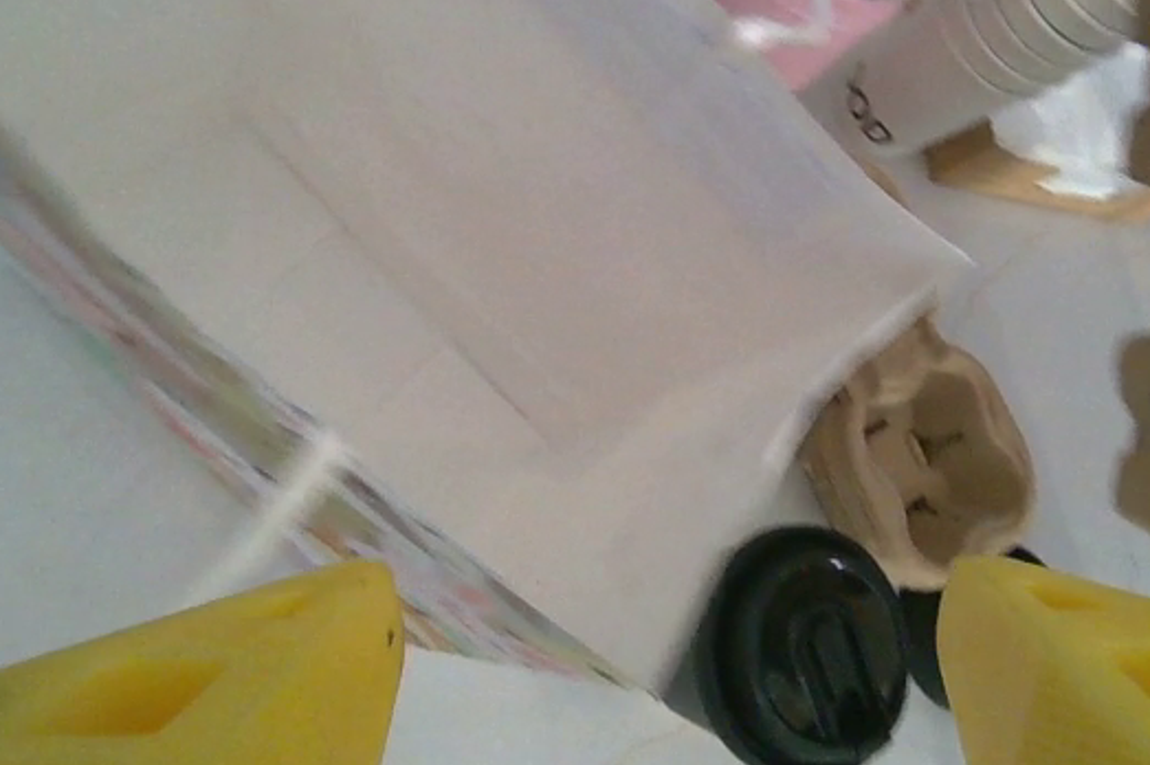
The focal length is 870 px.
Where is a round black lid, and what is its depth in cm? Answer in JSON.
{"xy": [799, 645], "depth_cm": 30.0}
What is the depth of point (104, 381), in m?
0.339
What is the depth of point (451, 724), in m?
0.356
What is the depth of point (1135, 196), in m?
0.605
